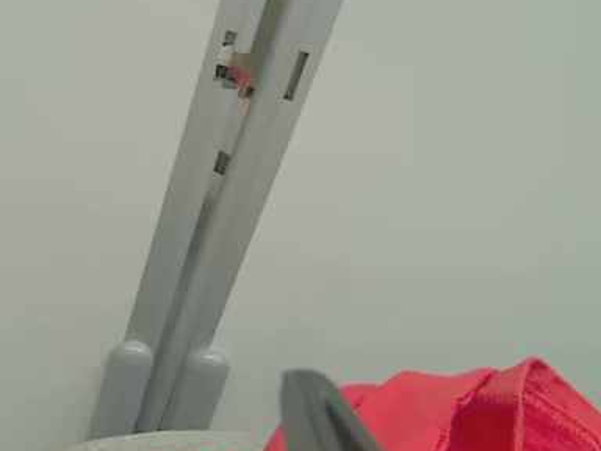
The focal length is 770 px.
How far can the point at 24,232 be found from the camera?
58.0cm

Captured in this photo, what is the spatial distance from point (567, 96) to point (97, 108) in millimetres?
364

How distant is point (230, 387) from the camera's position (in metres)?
0.704

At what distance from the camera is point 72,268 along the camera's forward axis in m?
0.606

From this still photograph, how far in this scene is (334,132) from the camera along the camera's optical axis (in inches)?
24.78

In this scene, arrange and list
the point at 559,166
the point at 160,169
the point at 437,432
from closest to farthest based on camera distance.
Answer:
1. the point at 437,432
2. the point at 160,169
3. the point at 559,166

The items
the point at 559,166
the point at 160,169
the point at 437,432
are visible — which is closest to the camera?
the point at 437,432

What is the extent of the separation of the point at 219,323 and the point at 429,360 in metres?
0.207

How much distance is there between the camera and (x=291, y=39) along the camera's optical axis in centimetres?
59.1

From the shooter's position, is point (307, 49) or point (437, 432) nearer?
point (437, 432)

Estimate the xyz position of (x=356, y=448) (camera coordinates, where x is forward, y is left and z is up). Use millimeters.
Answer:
(94, -7, -27)

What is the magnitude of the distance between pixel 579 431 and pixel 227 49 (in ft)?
1.272

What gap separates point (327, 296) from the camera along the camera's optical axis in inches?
27.29

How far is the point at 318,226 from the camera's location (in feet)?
2.166

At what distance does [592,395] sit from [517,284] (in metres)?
0.172

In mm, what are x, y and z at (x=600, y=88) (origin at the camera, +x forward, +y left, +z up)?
(683, -224, 102)

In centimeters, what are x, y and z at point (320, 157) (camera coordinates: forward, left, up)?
(63.5, -1.3, 5.2)

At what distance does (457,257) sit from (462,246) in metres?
0.011

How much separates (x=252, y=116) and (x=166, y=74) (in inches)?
2.96

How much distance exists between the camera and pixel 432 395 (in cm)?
27.4

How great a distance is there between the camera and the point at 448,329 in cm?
74.7

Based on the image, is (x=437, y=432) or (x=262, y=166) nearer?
(x=437, y=432)

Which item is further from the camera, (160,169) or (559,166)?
(559,166)
